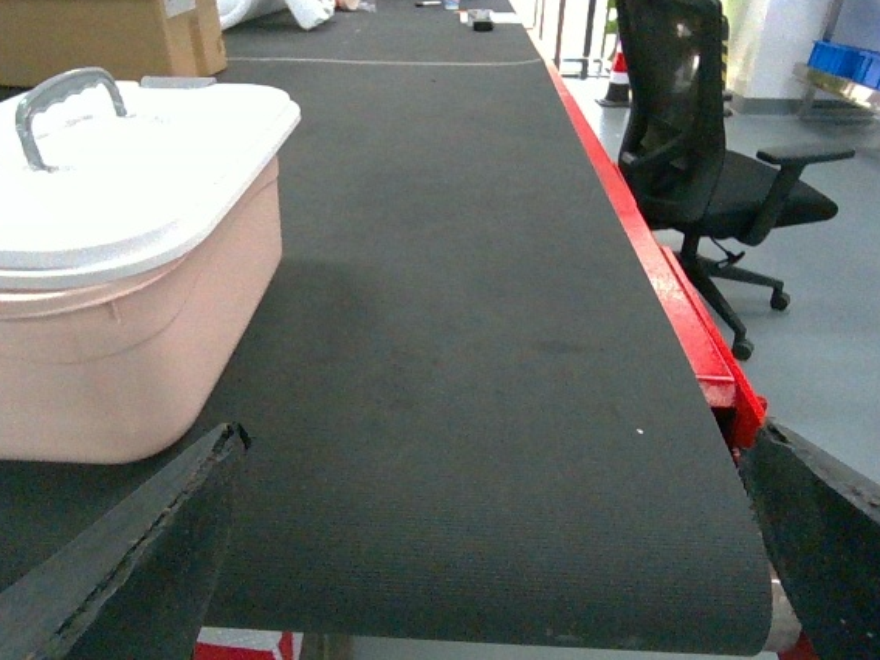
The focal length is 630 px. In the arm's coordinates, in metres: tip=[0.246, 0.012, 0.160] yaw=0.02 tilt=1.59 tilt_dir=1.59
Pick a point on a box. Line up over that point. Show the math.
Box: pixel (101, 350)
Where the gripper would land: below the image
Offset right in the image ~ -0.179 m
Offset up in the image ~ 0.183 m
Image right, in the arm's axes = (cos(yaw), sin(yaw)) = (cos(0.02), sin(0.02)) = (1.000, 0.020)
Image up, in the arm's axes = (-sin(yaw), cos(yaw)) = (-0.020, 1.000)
Move = offset right * image right + offset up * image up = -0.179 * (1.000, 0.020) + 0.183 * (-0.020, 1.000) = (-0.183, 0.179) m
New position = tip + move = (0.246, 0.012) + (-0.183, 0.179) = (0.063, 0.191) m
Distance to move = sqrt((-0.183)**2 + 0.179**2) = 0.256 m
Lined up before moving (within 0.02 m)? 0.256 >= 0.02, so no
